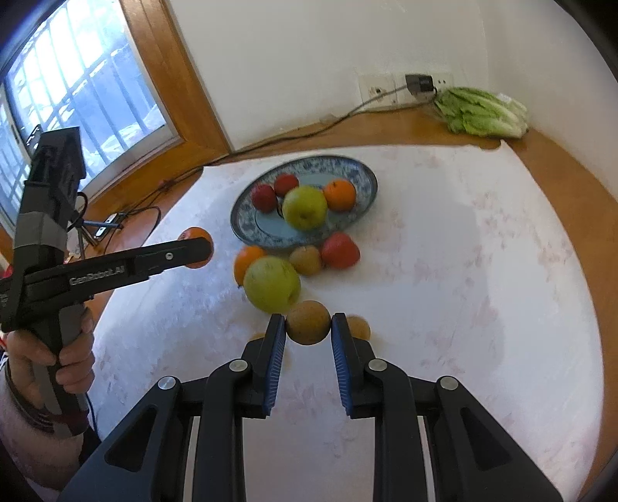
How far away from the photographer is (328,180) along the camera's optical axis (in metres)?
0.296

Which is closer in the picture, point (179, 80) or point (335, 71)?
point (179, 80)

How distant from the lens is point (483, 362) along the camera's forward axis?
12.3 centimetres

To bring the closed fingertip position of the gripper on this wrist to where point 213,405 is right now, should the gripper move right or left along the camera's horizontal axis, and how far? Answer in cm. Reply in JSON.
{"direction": "left", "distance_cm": 3.0}

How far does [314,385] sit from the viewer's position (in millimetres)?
151

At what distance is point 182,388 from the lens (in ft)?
0.214

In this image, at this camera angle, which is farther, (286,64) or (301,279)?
(286,64)

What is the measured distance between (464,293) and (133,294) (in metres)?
0.388

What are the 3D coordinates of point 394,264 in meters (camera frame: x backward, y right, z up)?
(-0.198, 0.074, -0.004)

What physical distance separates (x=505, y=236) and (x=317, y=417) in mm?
231

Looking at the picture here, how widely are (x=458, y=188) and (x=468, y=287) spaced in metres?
0.136

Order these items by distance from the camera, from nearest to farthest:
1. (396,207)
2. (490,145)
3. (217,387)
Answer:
(217,387), (396,207), (490,145)

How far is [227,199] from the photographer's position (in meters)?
0.345

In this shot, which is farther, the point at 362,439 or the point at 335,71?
the point at 335,71

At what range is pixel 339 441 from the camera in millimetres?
121

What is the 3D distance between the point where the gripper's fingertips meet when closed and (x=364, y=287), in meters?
0.077

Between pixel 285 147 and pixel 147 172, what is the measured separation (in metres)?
0.373

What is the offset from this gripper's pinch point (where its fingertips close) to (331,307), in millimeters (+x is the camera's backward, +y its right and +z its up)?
(-59, 17, -2)

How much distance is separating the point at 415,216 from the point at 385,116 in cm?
34.1

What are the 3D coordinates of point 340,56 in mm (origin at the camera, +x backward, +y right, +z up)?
(-379, 70, 448)

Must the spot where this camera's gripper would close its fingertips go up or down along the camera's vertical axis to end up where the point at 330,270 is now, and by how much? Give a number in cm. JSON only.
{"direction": "up", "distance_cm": 2.7}

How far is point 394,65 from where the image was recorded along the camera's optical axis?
0.393m

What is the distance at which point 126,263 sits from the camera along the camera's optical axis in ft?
0.325

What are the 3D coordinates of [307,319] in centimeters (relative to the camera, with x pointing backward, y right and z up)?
(-11.2, -0.1, -2.9)

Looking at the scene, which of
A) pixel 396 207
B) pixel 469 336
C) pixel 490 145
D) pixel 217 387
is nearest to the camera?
pixel 217 387

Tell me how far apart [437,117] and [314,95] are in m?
0.273

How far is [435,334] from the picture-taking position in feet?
0.492
